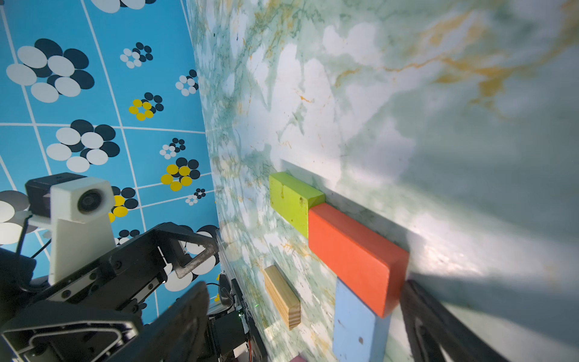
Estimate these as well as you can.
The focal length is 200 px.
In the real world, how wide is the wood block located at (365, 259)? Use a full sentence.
Width-wise, the wood block located at (365, 259) comes in at 3.1 centimetres.
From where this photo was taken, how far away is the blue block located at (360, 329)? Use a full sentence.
Seen from the camera, the blue block located at (360, 329) lies at a depth of 10.5 centimetres.
